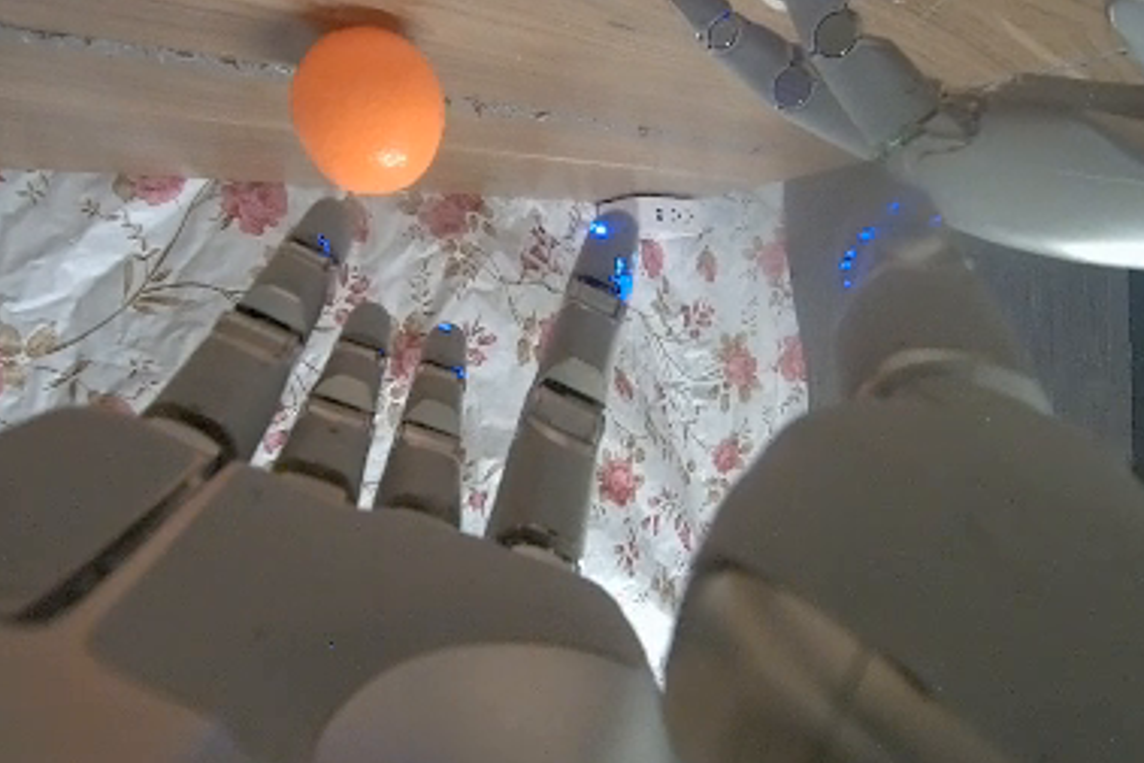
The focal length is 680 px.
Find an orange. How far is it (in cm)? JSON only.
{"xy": [370, 104], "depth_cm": 30.3}
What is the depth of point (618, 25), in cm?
34.4
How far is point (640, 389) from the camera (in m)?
0.919
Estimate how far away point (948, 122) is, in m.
0.216
